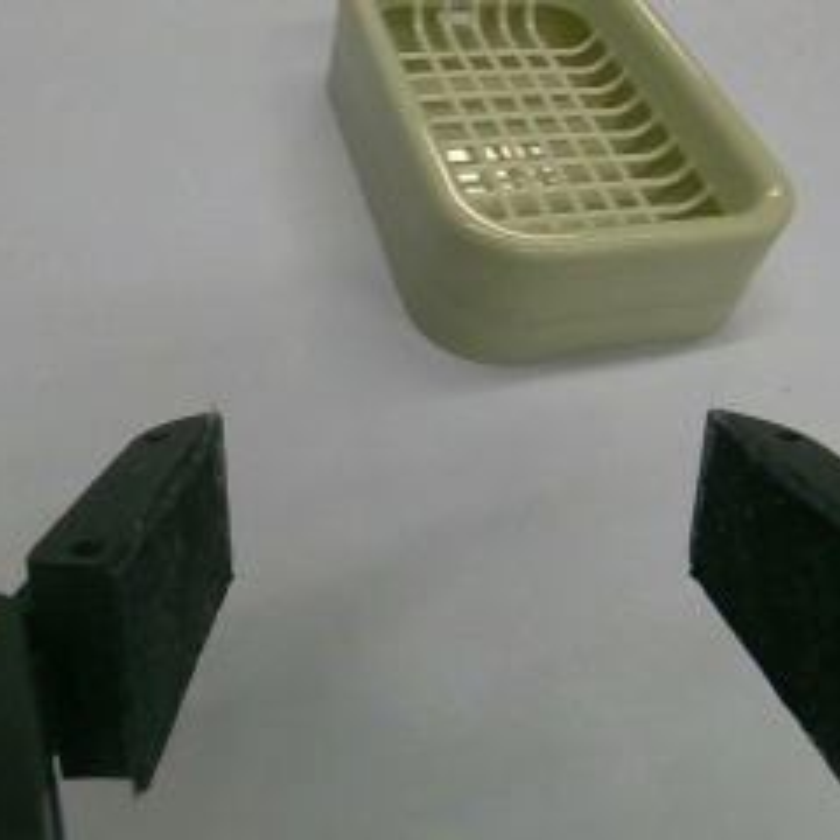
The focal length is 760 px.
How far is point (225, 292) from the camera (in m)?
0.17
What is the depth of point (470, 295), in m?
0.16
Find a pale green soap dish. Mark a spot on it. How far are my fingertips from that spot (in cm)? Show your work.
Where the fingertips would meet: pixel (454, 463), depth ≈ 11.2 cm
Pale green soap dish: pixel (579, 187), depth ≈ 18.2 cm
Forward = object depth - fingertip depth = 18.2 - 11.2 = 7.0 cm
Right of the fingertips ≈ 3.7 cm
Down from the fingertips ≈ -6.2 cm
Distance = √(forward² + right² + down²) = √(7.0² + 3.7² + (-6.2)²) = 10.1 cm
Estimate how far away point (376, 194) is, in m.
0.19
